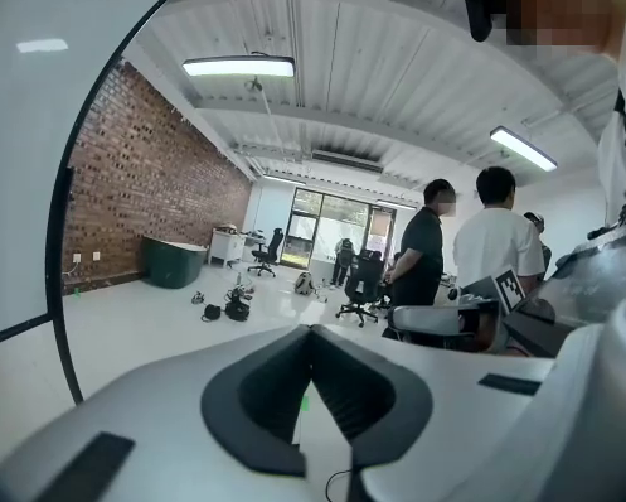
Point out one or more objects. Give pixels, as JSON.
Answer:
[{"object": "ribbed white ceiling", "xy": [413, 58]}]

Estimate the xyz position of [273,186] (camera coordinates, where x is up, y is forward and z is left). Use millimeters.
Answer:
(2182, 6083, 1331)

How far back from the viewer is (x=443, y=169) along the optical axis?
3.643 m

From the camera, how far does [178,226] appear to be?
330.9 centimetres

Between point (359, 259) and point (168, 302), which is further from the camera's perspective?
point (359, 259)

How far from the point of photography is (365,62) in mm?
1515

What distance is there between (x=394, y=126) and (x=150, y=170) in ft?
13.278

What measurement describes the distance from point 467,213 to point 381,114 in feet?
13.265

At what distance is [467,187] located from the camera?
414.9 cm

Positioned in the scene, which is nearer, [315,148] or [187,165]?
[187,165]

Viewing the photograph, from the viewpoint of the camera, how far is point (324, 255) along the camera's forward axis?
6.409 metres

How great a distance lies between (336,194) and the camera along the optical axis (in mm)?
6112

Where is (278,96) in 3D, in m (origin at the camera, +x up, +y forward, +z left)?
(2.469, 2.438, 0.559)

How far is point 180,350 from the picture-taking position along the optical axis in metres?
1.527

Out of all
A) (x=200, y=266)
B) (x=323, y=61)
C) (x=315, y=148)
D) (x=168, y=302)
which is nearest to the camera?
(x=323, y=61)

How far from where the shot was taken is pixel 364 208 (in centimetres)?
615.0

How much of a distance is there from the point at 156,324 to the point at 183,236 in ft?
7.786

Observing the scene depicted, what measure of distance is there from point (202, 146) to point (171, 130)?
0.989 meters
